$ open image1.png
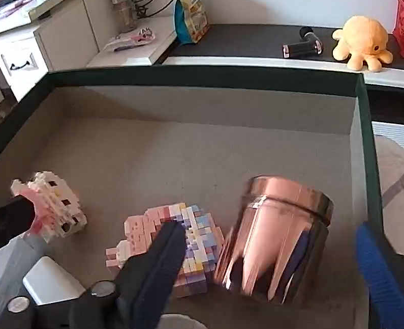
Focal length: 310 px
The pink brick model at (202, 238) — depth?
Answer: about 16.1 cm
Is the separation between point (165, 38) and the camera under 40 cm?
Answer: no
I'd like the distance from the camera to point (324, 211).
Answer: about 12.6 cm
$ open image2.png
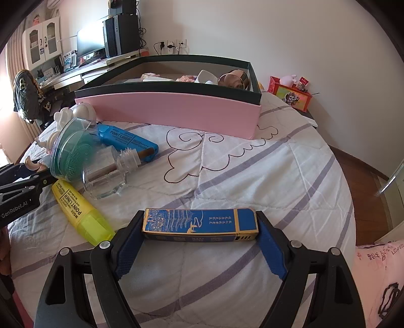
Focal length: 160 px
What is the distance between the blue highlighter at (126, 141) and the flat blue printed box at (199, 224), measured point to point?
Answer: about 11.7 cm
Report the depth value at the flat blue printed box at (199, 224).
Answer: about 9.7 cm
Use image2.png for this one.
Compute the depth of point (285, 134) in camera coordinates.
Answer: about 18.6 cm
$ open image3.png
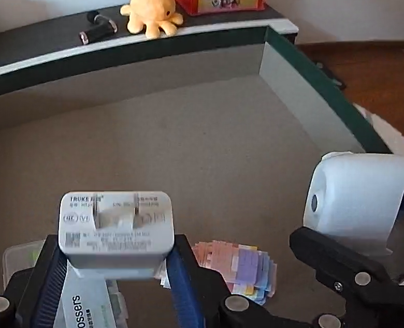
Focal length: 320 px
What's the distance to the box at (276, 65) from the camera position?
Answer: about 28.6 cm
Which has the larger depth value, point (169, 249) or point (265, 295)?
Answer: point (265, 295)
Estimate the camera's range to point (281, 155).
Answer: about 25.3 cm
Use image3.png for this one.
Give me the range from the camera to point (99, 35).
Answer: about 90.0 cm
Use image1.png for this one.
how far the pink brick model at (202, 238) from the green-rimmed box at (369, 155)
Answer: about 9.7 cm
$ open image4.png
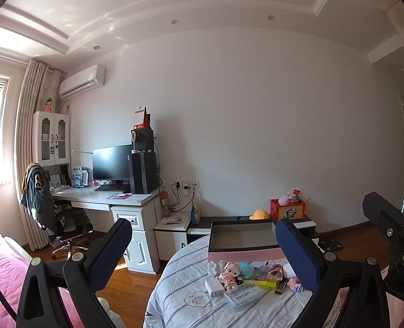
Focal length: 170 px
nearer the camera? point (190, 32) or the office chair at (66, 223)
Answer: the office chair at (66, 223)
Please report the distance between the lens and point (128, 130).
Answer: about 181.6 cm
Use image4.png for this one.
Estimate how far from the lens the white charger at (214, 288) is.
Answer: about 36.4 cm
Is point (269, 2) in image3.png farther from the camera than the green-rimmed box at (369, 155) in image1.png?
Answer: yes
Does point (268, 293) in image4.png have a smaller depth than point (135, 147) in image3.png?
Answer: no
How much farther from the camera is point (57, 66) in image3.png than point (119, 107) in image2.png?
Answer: 4.2 cm
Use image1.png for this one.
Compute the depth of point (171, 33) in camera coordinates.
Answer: about 106.8 cm
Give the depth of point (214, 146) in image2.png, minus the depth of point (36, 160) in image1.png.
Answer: -10.1 cm
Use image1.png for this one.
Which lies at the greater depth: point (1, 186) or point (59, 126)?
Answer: point (59, 126)
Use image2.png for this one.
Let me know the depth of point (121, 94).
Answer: about 16.2 cm
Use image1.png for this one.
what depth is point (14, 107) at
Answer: about 24.1 cm
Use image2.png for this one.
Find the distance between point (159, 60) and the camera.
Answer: about 31.2 cm
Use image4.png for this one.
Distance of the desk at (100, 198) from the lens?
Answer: about 135.7 cm
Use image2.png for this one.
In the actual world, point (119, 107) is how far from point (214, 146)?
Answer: about 13.9 cm
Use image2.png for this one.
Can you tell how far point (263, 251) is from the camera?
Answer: about 8.5 cm
